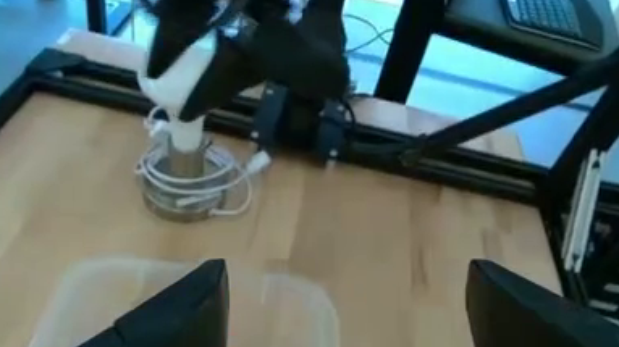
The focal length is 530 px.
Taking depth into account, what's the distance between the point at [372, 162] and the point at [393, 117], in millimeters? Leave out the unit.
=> 135
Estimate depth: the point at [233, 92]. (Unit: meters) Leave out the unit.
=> 0.428
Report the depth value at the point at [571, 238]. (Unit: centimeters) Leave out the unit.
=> 67.3
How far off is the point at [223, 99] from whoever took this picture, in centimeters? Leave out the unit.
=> 43.5
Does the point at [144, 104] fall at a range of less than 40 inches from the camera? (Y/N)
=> Y.
